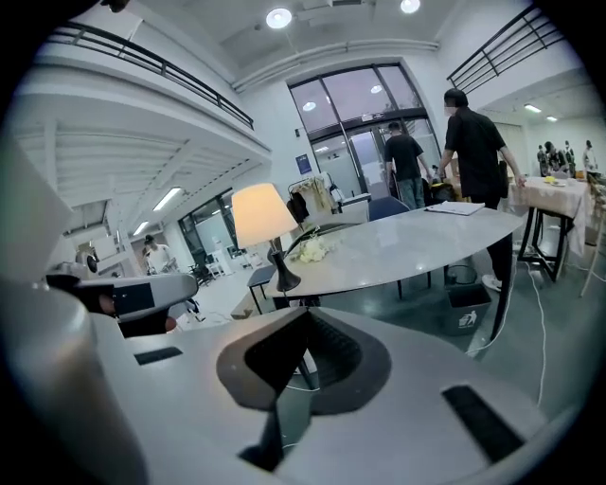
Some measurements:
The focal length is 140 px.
The range from the camera to the lamp at (263, 215) is 41 cm.
The distance from the camera to the spot at pixel (321, 134) is 323 cm.
The distance from the camera to the spot at pixel (311, 208) is 356 cm.
The straight-line distance between the lamp at (263, 215) and the spot at pixel (311, 208) is 323 cm.
From the viewpoint of this photo, the spot at pixel (258, 282) is 137 cm away.
The scene depth at the spot at pixel (294, 146) is 322 cm.
The distance from the camera to the spot at pixel (406, 294) comes out to 109 cm.
The estimated depth of the spot at pixel (239, 113) from the camera is 257 cm.
